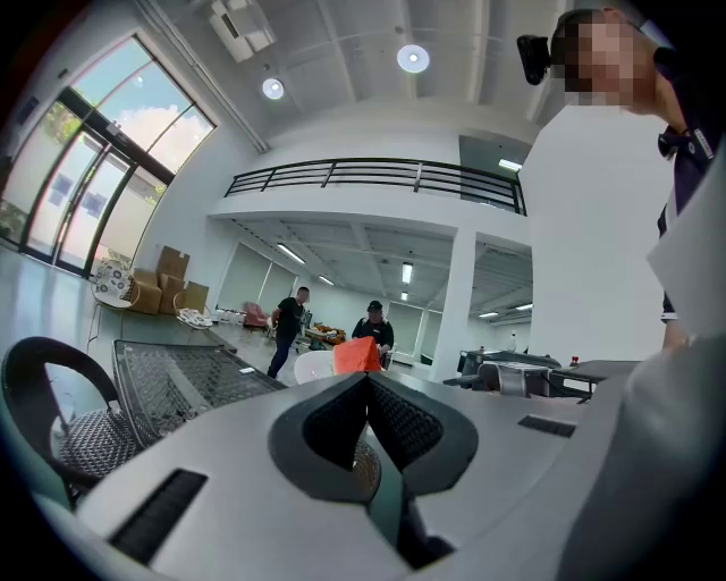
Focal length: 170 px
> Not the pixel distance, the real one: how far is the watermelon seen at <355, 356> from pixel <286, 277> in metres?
About 6.53 m
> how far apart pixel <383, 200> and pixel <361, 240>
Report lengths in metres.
About 0.96 m
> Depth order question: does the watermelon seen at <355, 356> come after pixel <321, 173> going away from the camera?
No
